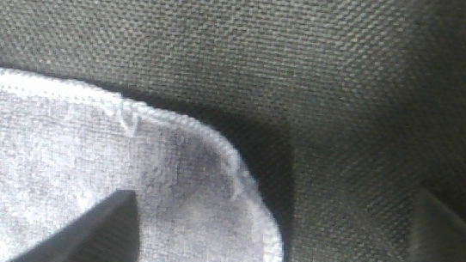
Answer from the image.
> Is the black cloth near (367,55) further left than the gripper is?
No
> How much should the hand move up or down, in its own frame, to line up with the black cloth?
Up 4cm
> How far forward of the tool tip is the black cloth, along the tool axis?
1cm
